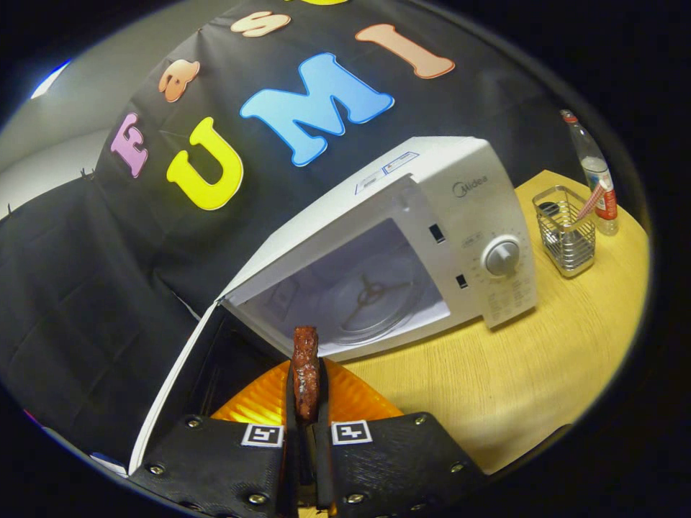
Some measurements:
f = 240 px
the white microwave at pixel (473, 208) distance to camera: 158 mm
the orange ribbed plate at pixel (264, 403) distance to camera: 81 mm
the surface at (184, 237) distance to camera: 696 mm
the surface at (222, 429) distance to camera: 52 mm
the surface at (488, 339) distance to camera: 238 mm
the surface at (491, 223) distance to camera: 163 mm
